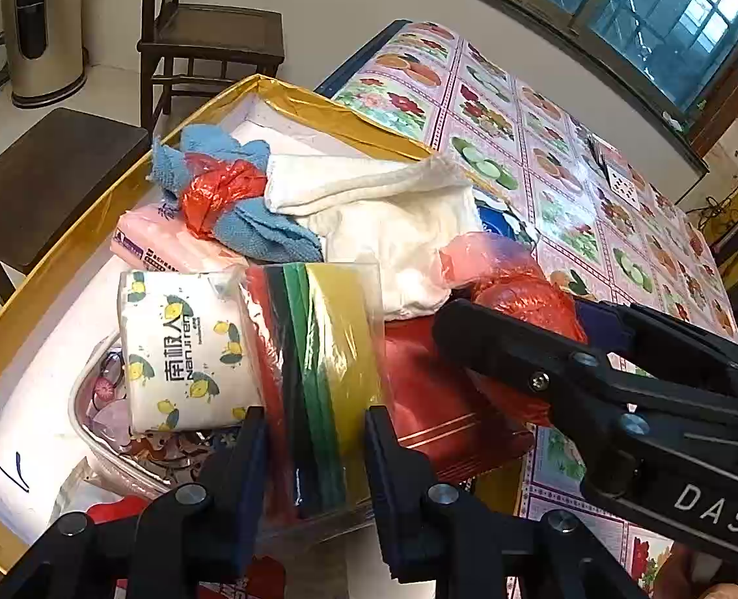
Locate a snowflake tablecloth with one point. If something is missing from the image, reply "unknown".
unknown

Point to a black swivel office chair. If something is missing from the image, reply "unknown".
unknown

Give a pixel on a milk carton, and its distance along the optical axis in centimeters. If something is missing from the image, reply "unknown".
unknown

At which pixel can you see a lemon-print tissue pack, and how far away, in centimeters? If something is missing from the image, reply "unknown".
(181,350), 10.6 cm

